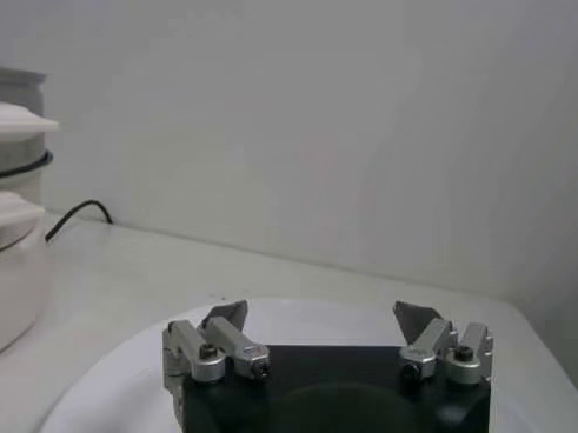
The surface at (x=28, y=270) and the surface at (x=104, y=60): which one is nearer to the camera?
The surface at (x=28, y=270)
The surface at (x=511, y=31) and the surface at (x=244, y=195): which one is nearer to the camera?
The surface at (x=511, y=31)
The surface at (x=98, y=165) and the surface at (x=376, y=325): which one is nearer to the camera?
The surface at (x=376, y=325)
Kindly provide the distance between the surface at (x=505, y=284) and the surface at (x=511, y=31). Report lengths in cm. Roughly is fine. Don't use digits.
Thirty-two centimetres
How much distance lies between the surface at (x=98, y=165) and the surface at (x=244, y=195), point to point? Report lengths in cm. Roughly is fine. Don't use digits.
Twenty-five centimetres
